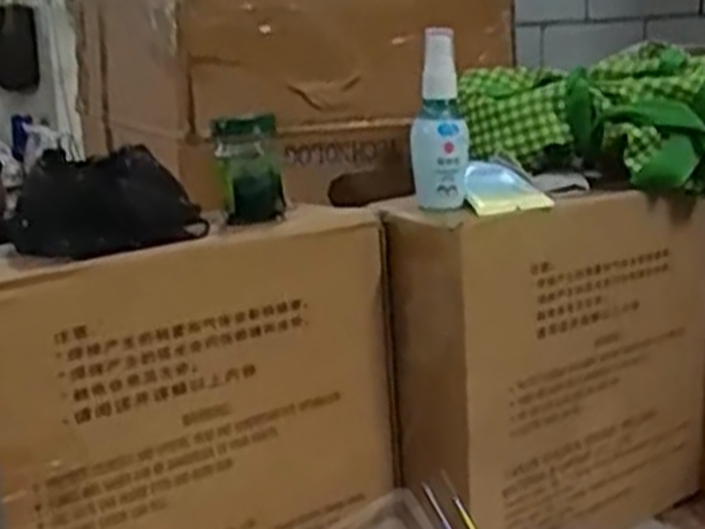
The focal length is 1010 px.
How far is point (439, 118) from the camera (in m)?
0.663
